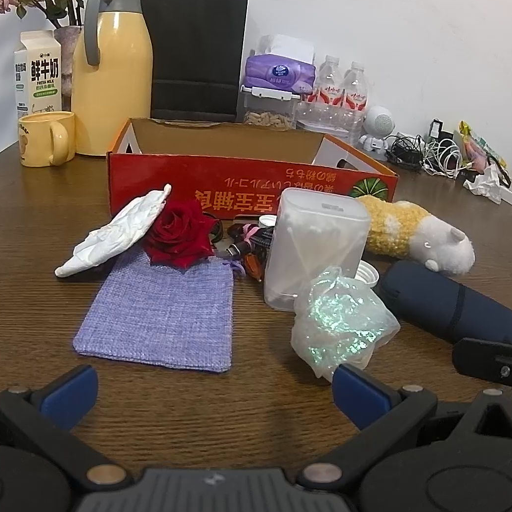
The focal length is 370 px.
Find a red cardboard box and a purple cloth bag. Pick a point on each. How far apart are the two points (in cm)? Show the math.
Red cardboard box: at (236, 169), depth ≈ 35.7 cm
Purple cloth bag: at (153, 315), depth ≈ 24.8 cm
Offset across the image ≈ 14.6 cm
Depth offset = 35.7 - 24.8 = 10.9 cm
Straight-line distance = √(offset across the image² + depth offset²) = √(14.6² + 10.9²) = 18.2 cm
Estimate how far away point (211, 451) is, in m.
0.168
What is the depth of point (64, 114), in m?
0.544
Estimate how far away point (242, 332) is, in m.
0.245
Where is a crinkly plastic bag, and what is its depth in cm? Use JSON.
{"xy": [343, 319], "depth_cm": 18.8}
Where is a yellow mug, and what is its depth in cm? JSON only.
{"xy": [46, 136], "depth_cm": 48.8}
